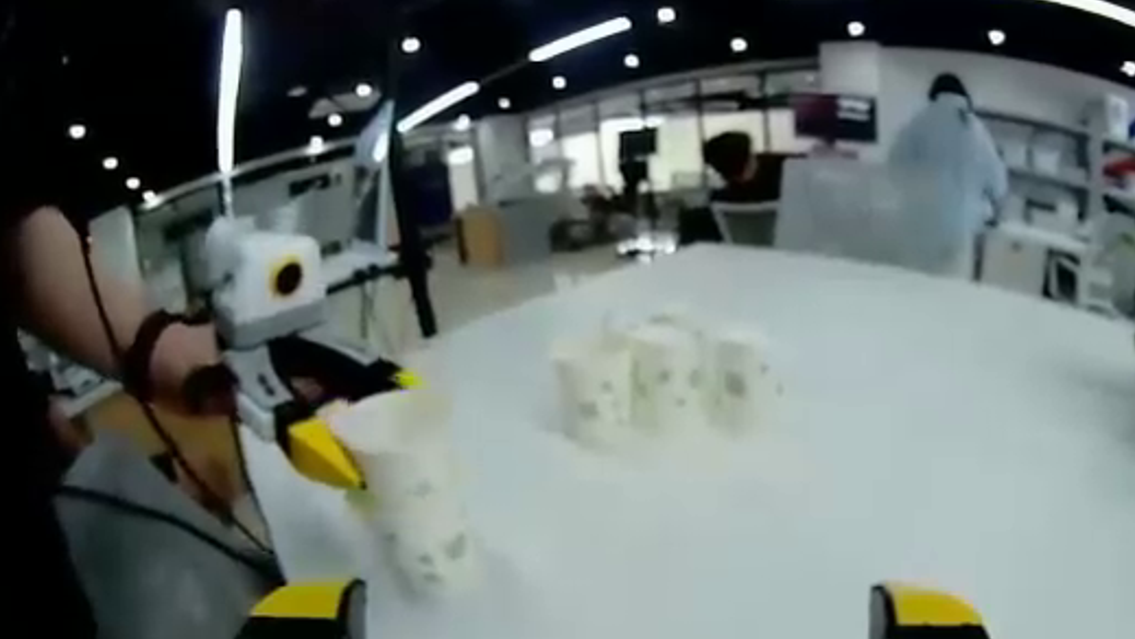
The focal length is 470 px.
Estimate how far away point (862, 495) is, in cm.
29.8
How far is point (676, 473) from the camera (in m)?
0.353
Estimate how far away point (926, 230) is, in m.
0.875
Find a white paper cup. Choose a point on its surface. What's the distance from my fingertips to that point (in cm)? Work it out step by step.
Where the fingertips would meet: at (650, 573), depth ≈ 12.8 cm
White paper cup: at (668, 364), depth ≈ 37.9 cm
Ahead = object depth - fingertip depth = 37.9 - 12.8 = 25.1 cm
Right of the fingertips ≈ 3.4 cm
Down from the fingertips ≈ -7.1 cm
Straight-line distance = √(ahead² + right² + down²) = √(25.1² + 3.4² + (-7.1)²) = 26.3 cm
